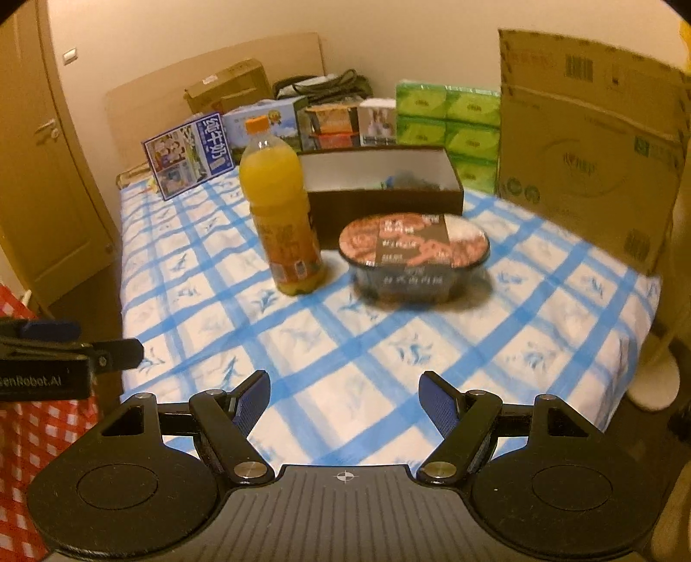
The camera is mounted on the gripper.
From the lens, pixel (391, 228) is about 45.9 cm away.
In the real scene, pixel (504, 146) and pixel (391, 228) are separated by 38.6 cm, point to point.
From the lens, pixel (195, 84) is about 126.9 cm away.
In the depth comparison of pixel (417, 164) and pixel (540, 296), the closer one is pixel (540, 296).
